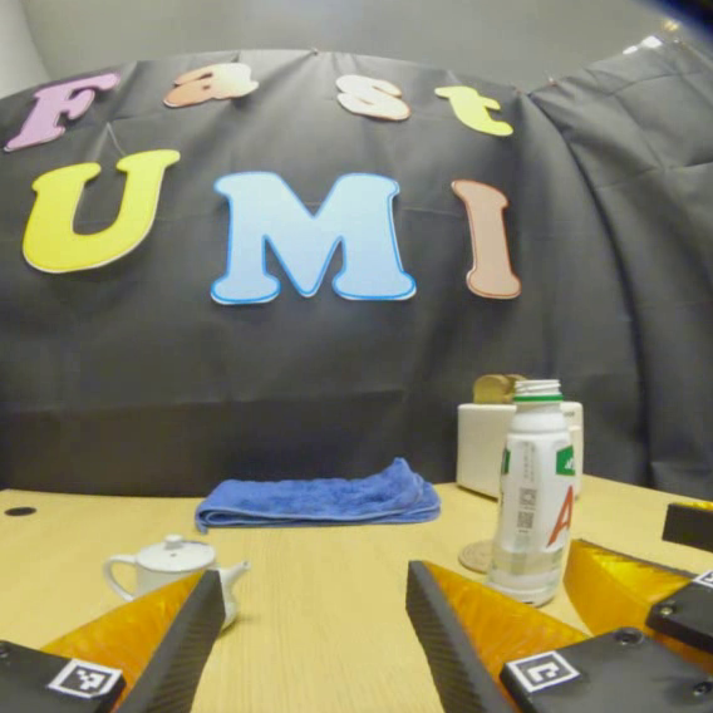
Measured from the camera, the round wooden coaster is 0.389 meters away.
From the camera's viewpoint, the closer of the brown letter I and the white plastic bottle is the white plastic bottle.
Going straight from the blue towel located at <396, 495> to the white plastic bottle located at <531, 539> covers 0.329 meters.
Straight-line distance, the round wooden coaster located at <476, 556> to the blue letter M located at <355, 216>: 0.722 meters.
